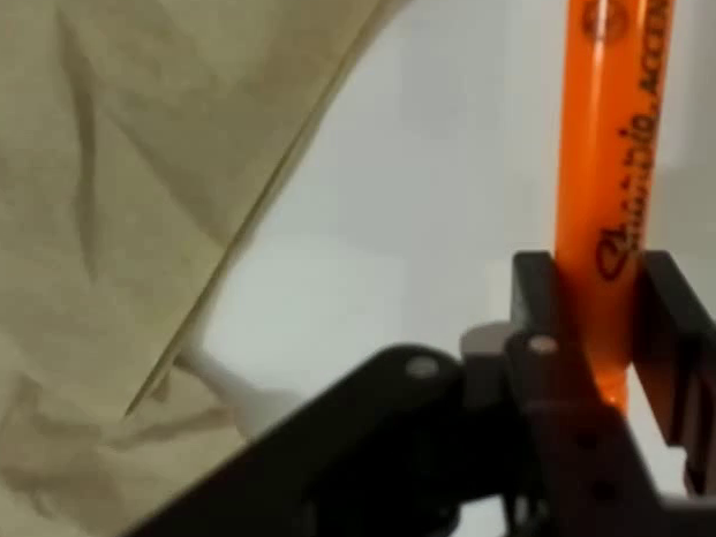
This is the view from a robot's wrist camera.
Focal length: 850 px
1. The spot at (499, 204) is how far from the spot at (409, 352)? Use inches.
3.1 inches
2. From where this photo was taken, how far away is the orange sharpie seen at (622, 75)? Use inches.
5.1 inches
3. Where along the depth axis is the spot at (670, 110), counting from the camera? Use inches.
6.9 inches
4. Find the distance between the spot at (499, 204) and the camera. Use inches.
7.5 inches
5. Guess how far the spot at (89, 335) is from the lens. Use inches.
8.4 inches
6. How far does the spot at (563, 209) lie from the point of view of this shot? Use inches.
5.8 inches
